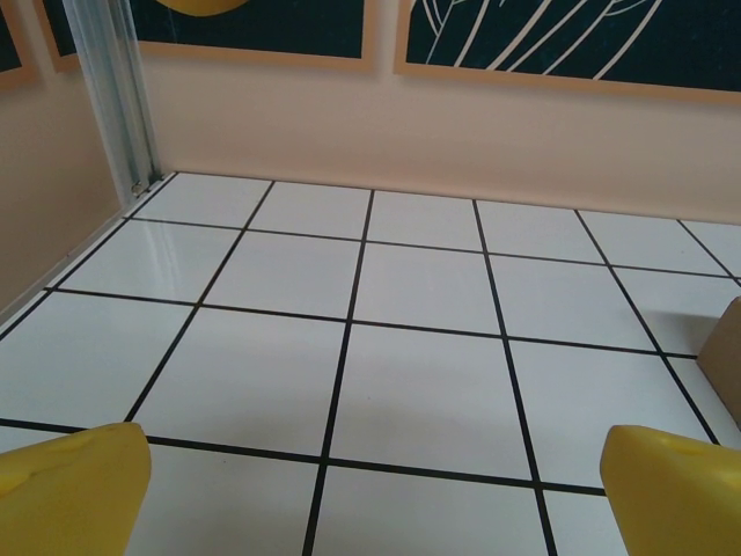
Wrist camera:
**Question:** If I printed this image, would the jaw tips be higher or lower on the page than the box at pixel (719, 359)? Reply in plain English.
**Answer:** The jaw tips are lower in the image.

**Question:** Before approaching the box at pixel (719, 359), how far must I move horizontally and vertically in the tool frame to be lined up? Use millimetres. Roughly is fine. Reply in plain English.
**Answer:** Move 205 mm right and 88 mm down.

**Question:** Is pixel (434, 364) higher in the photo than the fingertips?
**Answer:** Yes.

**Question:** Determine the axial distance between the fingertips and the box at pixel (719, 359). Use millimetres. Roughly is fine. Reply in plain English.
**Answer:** Approx. 151 mm.

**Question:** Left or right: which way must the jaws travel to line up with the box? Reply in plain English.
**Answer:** right

